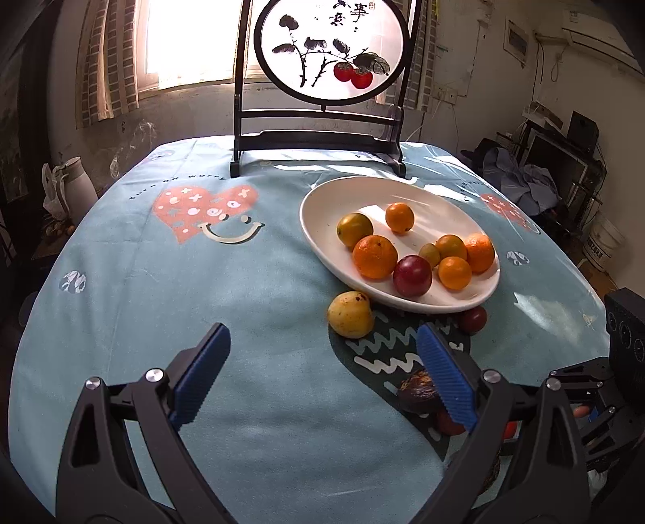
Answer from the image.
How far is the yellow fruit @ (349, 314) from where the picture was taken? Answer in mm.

186 millimetres

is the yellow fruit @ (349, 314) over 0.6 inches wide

Yep

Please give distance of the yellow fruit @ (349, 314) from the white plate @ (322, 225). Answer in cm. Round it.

14 centimetres

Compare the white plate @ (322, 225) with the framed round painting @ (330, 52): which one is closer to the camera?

The white plate

